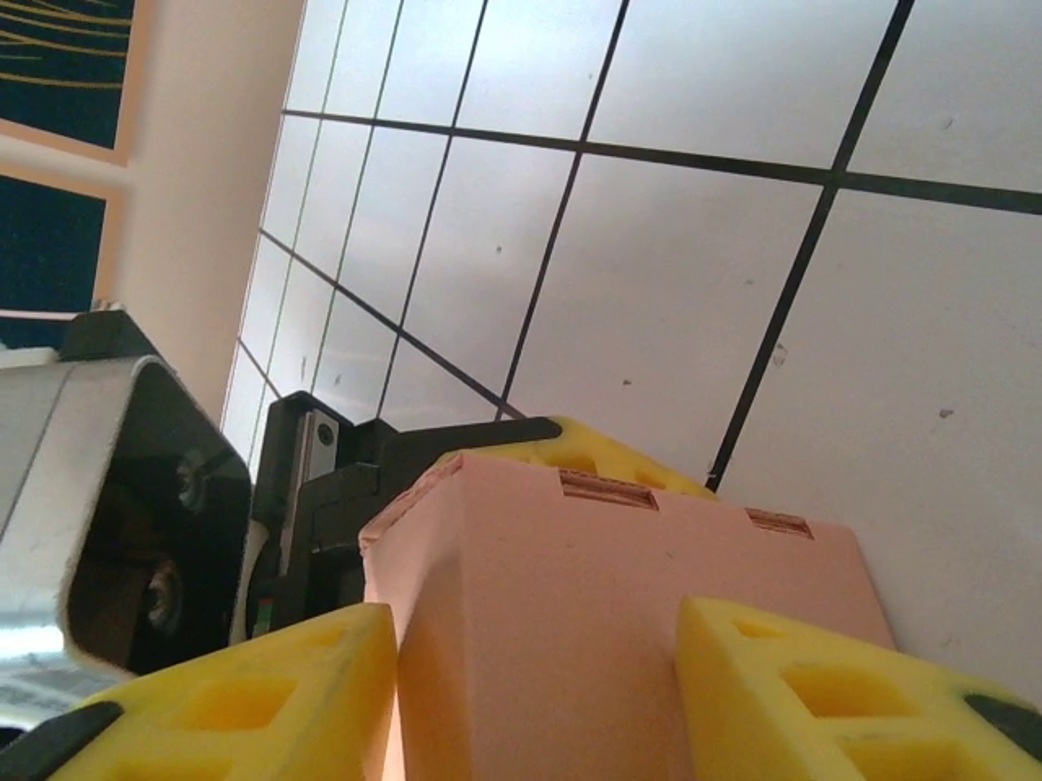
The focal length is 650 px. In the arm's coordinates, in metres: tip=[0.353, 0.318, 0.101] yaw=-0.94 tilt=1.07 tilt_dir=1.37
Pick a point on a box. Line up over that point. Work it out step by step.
Box: at (603, 604)
Spot straight below the gripper: (834, 600)
Gap right in the picture: about 0.009 m (measured in the arm's xy plane; from this camera angle, the point appears left of the landing spot)
Gap up in the picture: about 0.005 m
Picture right, in the arm's axes = (cos(yaw), sin(yaw)) = (cos(-0.94), sin(-0.94)) = (0.590, -0.808)
Picture up, in the arm's axes = (-sin(yaw), cos(yaw)) = (0.808, 0.590)
Move = gap right * picture right + gap up * picture up = 0.009 * (0.590, -0.808) + 0.005 * (0.808, 0.590) = (0.009, -0.004) m
Target = tip + move = (0.353, 0.318) + (0.009, -0.004) = (0.362, 0.314) m
Distance to move = sqrt(0.009^2 + (-0.004)^2) = 0.010 m
Lined up before moving (within 0.02 m)? 0.010 < 0.02, so yes
